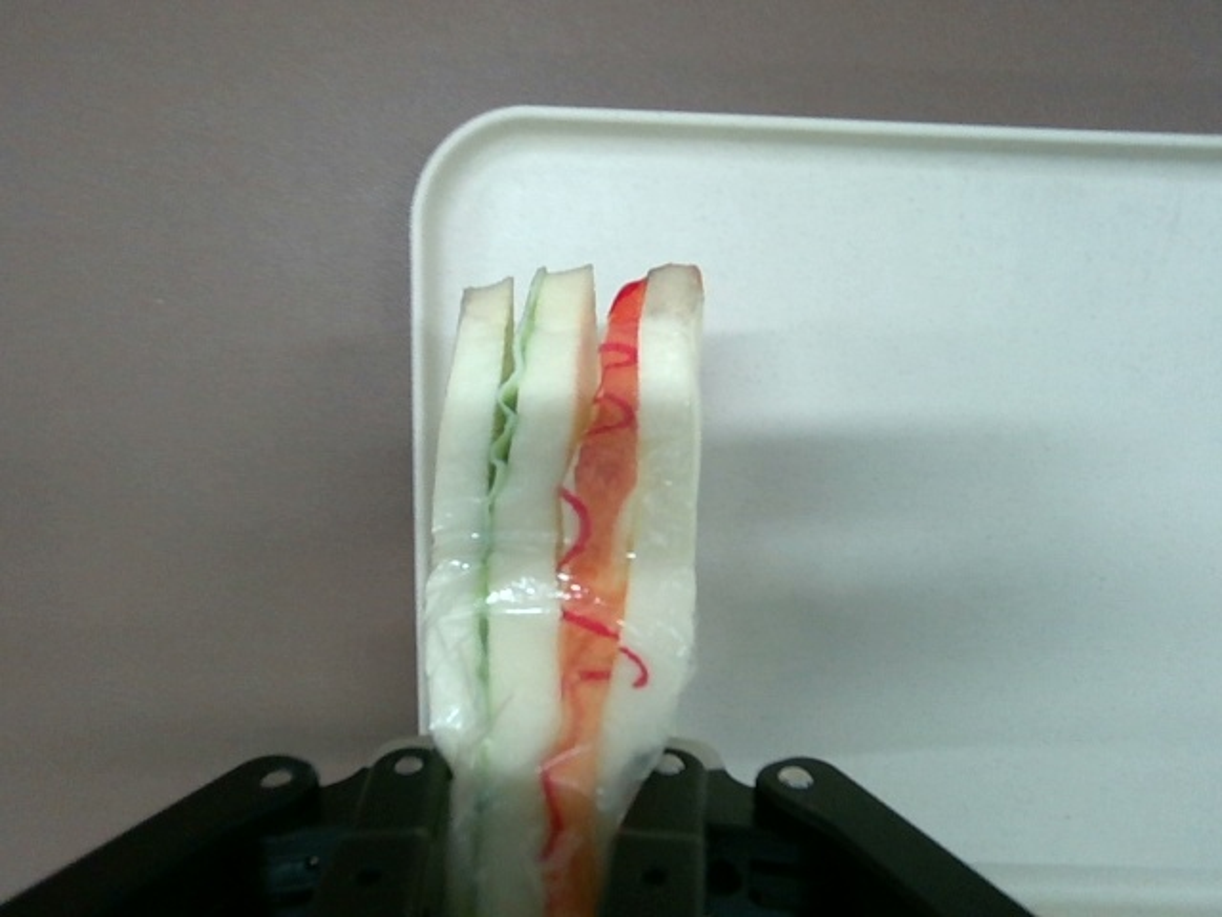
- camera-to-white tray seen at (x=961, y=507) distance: 243 millimeters
